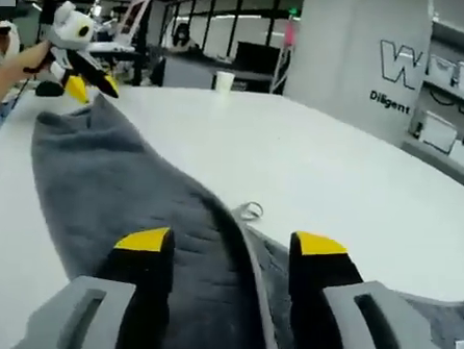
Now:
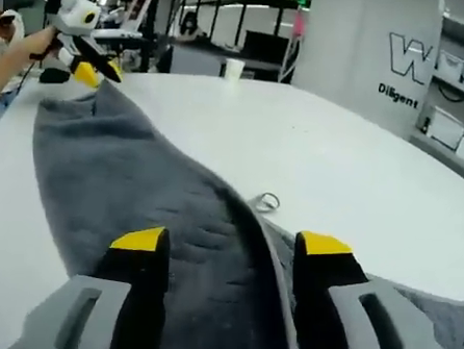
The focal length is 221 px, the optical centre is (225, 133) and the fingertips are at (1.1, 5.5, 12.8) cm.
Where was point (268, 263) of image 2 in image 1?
[248, 267]
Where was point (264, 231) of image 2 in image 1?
[246, 238]
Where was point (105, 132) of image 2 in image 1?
[98, 146]
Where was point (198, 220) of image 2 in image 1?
[185, 227]
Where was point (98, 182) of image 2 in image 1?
[91, 193]
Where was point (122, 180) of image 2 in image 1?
[113, 191]
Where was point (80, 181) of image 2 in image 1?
[76, 192]
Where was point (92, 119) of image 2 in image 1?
[86, 133]
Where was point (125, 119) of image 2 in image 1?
[116, 132]
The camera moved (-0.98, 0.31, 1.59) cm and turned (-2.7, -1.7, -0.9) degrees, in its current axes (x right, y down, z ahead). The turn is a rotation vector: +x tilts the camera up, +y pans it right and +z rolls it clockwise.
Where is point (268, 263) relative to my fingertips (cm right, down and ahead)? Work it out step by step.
In image 1: (248, 267)
Lens distortion: too large to triangulate
Depth by eye ≈ 14.9 cm
Right of the camera ≈ 3.3 cm
Down from the camera ≈ 10.2 cm
From the fingertips = (right, down, depth) - fingertips = (3.3, 10.2, 14.9) - (1.1, 5.5, 12.8) = (2.2, 4.7, 2.1) cm
Is that point where the fingertips would close? no
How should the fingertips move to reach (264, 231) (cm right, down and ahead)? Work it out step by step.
In image 1: (246, 238)
Lens distortion: too large to triangulate
Depth by eye ≈ 17.1 cm
Right of the camera ≈ 3.3 cm
Down from the camera ≈ 8.3 cm
From the fingertips = (right, down, depth) - fingertips = (3.3, 8.3, 17.1) - (1.1, 5.5, 12.8) = (2.2, 2.8, 4.3) cm
Is that point where the fingertips would close? no
